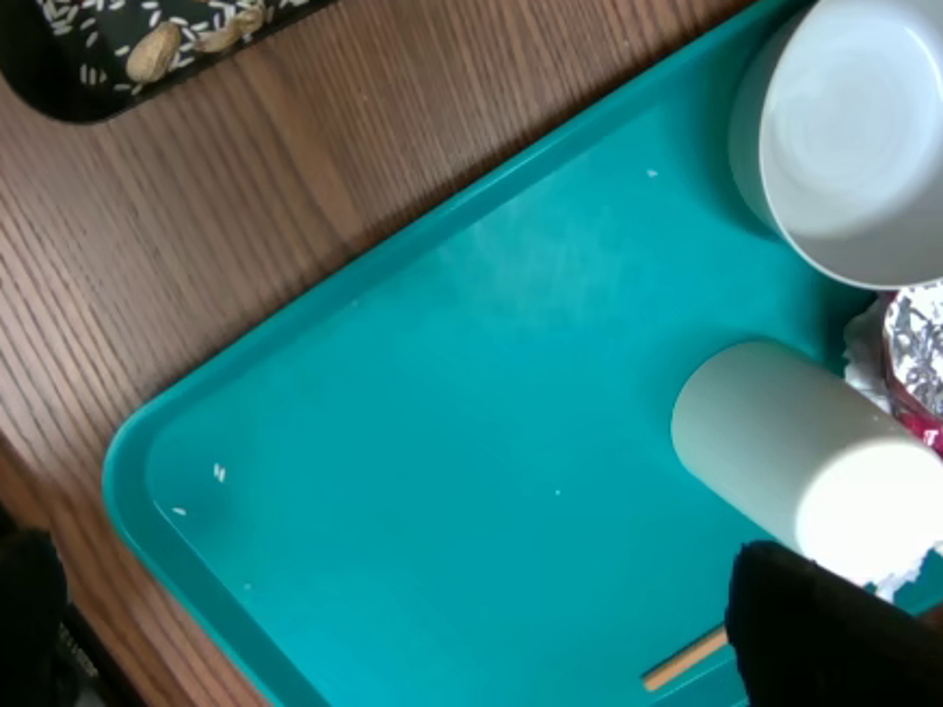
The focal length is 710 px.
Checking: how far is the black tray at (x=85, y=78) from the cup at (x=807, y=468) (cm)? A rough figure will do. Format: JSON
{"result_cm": 30}
